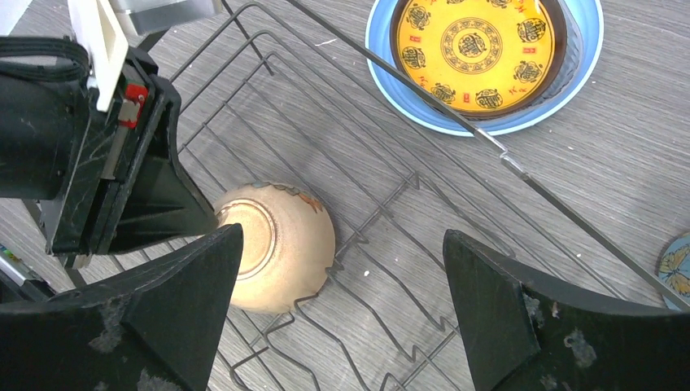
How far in front of the end effector tip, along its axis, is the beige bowl at [288, 252]? Answer: 4.7 centimetres
Should the TCP slide left or right to align with the beige bowl at [288, 252]? Answer: left
